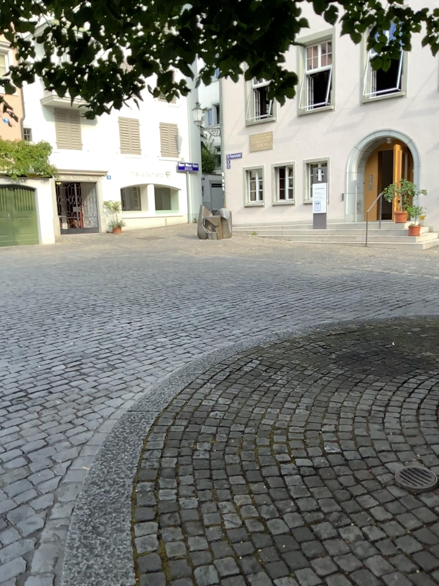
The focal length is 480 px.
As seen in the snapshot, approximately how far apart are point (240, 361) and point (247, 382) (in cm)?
51

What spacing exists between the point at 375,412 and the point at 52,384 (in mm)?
2612

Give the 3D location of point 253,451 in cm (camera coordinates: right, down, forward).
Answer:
(19, 91, 277)

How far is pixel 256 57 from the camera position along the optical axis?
3.73m

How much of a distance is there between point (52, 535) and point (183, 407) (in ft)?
4.25

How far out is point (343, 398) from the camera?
11.4 ft

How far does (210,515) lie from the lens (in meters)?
2.20

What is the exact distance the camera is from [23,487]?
2.62 m

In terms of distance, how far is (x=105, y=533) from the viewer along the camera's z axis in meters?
2.07

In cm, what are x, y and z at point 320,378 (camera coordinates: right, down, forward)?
(80, 69, 389)

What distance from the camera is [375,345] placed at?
15.5ft

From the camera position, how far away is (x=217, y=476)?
8.26 ft

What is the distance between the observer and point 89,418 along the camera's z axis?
3410 mm

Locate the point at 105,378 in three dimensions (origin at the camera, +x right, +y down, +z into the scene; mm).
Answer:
(-1004, 752, 4219)

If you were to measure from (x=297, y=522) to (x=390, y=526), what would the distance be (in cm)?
40

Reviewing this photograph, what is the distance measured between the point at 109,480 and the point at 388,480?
141 centimetres

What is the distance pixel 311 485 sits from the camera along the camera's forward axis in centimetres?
243
